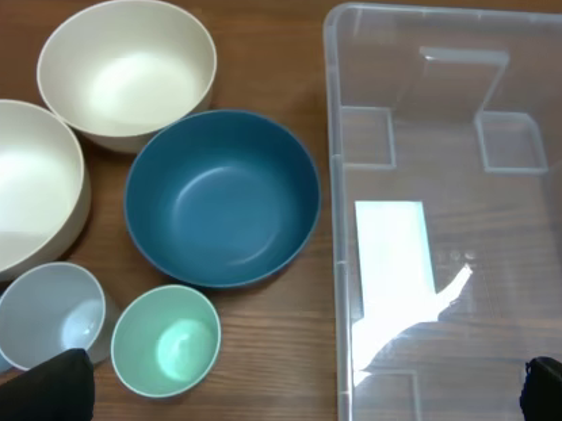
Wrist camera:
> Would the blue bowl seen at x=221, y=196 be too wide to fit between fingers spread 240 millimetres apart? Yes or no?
no
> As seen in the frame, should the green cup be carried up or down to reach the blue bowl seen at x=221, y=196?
up
